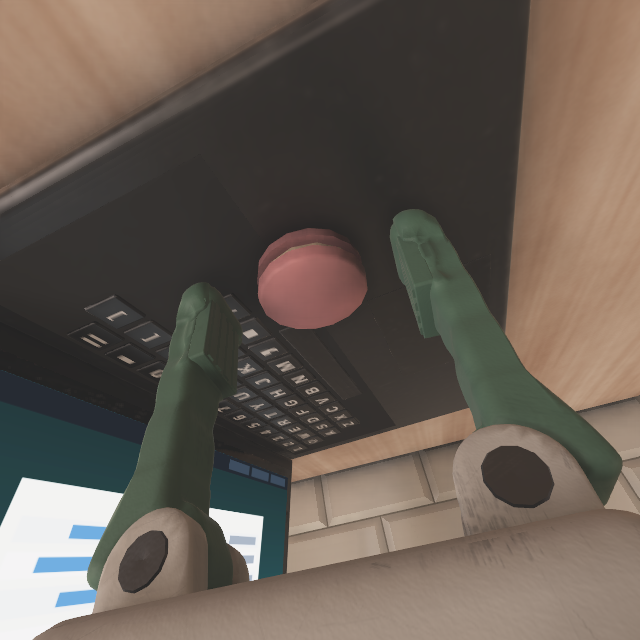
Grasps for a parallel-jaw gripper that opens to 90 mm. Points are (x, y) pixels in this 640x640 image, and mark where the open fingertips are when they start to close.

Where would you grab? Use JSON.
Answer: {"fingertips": [[231, 286], [385, 255]]}

